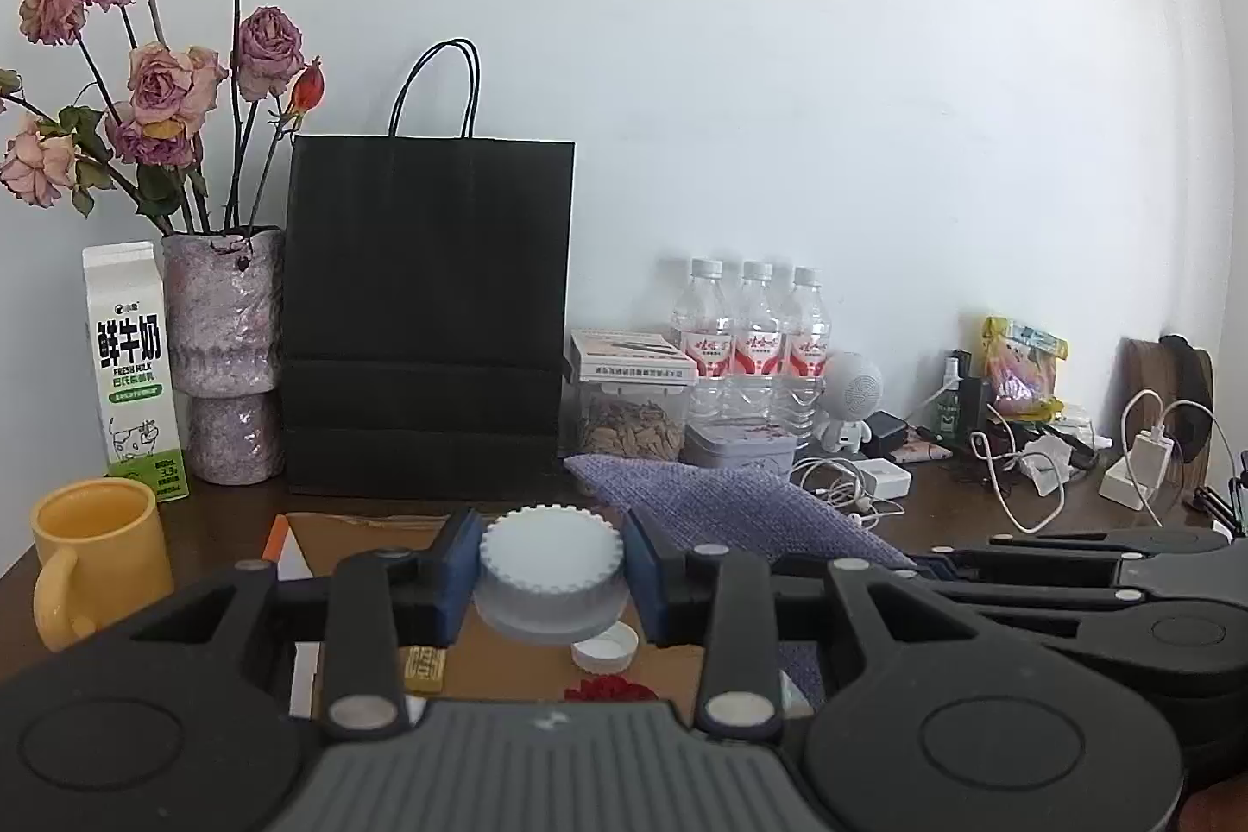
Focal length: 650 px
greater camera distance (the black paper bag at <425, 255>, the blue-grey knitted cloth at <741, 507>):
the black paper bag
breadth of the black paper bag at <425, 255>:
24.8 centimeters
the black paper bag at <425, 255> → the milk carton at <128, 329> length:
27.2 centimeters
